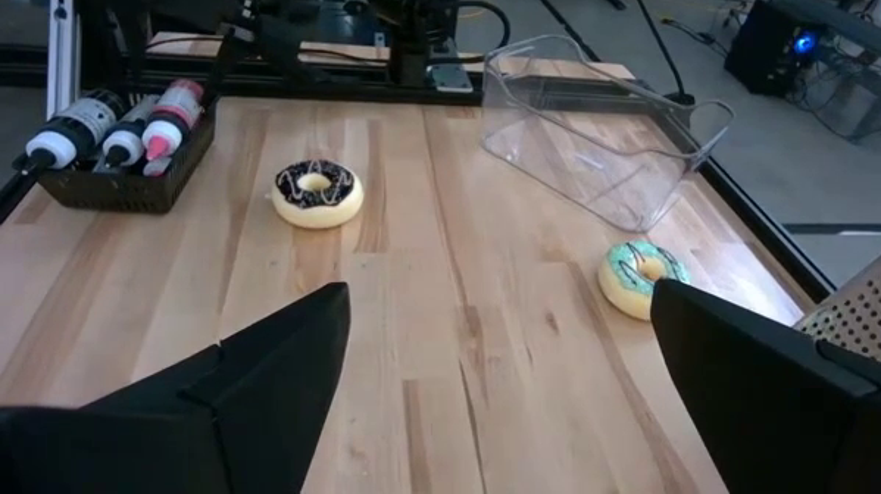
If the robot finishes with the bottle near (178, 109) and moves on to the green-iced donut, is its sideways motion in the image to the left or right?
[A] right [B] left
=> A
After a quarter turn clockwise, is the green-iced donut above or below the bottle near (178, 109)?
[A] below [B] above
=> A
If you slide a card upward over the picture from the bottom, which of the bottle near (178, 109) or the green-iced donut disappears later?
[A] the bottle [B] the green-iced donut
=> A
From which side should air be blown at the white cap near (50, 140) to move it away from the photo's middle, left or right?
[A] left [B] right
=> B
If this image were a map with north pointing down, which of the green-iced donut or the bottle near (178, 109) would lie further north?
[A] the green-iced donut [B] the bottle
=> A
